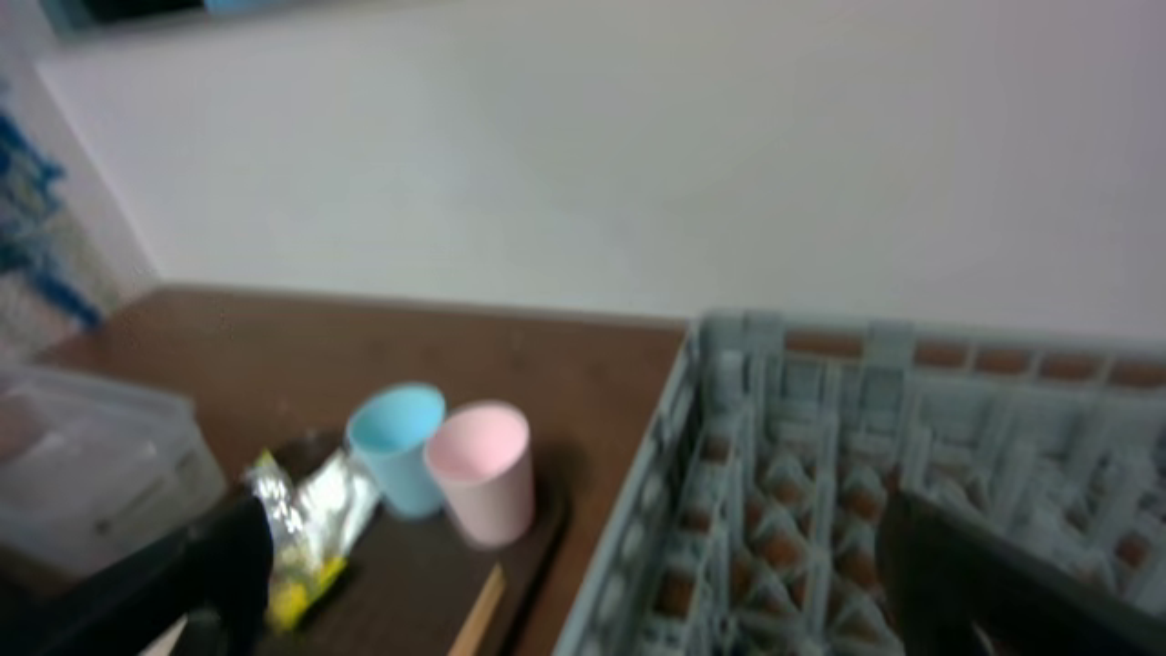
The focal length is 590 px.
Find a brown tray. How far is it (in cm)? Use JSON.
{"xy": [394, 609], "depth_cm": 41.1}
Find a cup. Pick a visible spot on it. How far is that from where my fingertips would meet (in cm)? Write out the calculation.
Where the fingertips would meet: at (575, 542), depth ≈ 9.5 cm
Cup: at (480, 445), depth ≈ 45.2 cm
Ahead = object depth − fingertip depth = 45.2 − 9.5 = 35.7 cm
Right of the fingertips ≈ -7.4 cm
Down from the fingertips ≈ 5.7 cm
Straight-line distance = √(ahead² + right² + down²) = √(35.7² + (-7.4)² + 5.7²) = 36.9 cm
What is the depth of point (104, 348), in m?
0.829
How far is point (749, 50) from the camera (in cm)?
49.7
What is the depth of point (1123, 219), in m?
0.465
